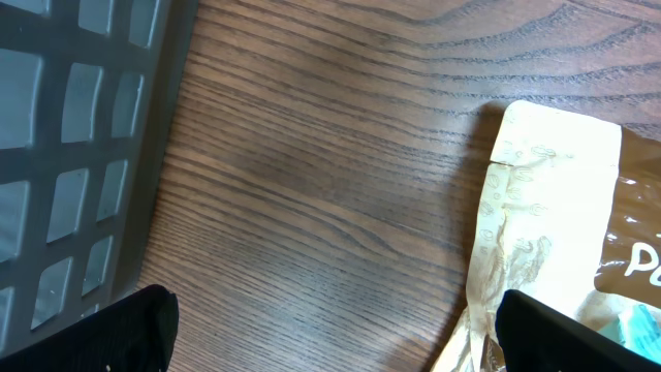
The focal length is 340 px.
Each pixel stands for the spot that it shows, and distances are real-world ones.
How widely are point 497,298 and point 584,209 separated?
47 mm

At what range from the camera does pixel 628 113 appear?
0.482ft

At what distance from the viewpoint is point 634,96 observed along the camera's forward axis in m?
0.146

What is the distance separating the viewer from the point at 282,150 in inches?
6.96

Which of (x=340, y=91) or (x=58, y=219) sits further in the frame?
(x=340, y=91)

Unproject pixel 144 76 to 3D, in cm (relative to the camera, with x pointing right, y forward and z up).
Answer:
(-7.6, 13.5, 4.4)

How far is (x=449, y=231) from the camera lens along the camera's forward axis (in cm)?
16.9

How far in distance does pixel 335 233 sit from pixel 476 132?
86 mm

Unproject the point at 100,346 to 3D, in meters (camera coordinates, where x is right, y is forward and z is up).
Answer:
(-0.048, 0.069, -0.033)

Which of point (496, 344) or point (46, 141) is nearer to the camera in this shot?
point (46, 141)

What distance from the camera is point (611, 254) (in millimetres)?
118

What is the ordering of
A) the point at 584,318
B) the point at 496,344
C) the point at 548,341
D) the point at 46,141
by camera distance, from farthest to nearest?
1. the point at 496,344
2. the point at 584,318
3. the point at 46,141
4. the point at 548,341

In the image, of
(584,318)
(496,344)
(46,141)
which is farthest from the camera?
(496,344)

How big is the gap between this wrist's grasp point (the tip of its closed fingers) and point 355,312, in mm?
98

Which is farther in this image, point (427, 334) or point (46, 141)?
point (427, 334)

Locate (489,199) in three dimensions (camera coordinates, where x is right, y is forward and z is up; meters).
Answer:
(0.062, 0.133, -0.005)

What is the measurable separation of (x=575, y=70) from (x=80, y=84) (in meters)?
0.194

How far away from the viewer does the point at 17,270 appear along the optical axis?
103 mm

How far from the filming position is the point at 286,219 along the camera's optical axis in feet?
0.600

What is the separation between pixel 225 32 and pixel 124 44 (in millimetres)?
64

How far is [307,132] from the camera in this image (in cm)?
17.3

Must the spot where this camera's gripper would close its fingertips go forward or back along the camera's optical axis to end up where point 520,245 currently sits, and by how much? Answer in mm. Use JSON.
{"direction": "forward", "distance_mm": 32}

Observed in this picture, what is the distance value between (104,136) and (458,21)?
15.6 centimetres

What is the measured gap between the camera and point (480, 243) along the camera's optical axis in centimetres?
13.8

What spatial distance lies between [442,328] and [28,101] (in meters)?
0.193

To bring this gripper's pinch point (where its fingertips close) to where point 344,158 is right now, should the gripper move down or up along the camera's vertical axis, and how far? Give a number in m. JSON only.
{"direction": "up", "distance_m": 0.048}

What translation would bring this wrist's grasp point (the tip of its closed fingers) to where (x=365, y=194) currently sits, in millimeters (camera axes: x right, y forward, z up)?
(18, 78, 30)
